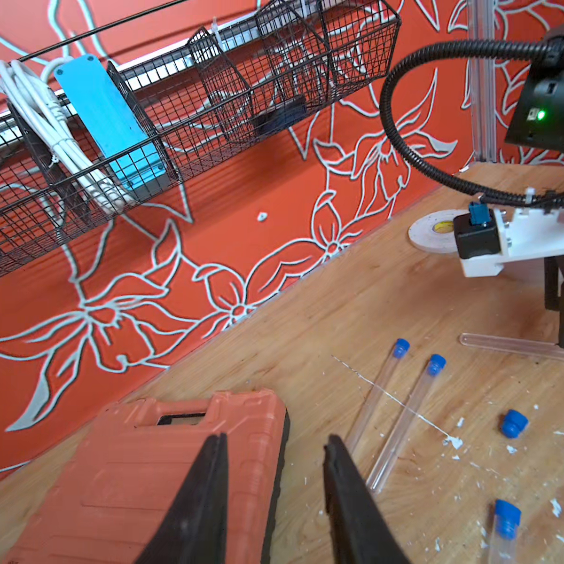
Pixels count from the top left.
sideways alignment to the orange case at pixel (139, 479): 14.4 centimeters to the left
the orange case at pixel (139, 479) distance along gripper axis: 13.9 centimeters
Image vertical correction to aim the fingers at the orange case at pixel (139, 479): down
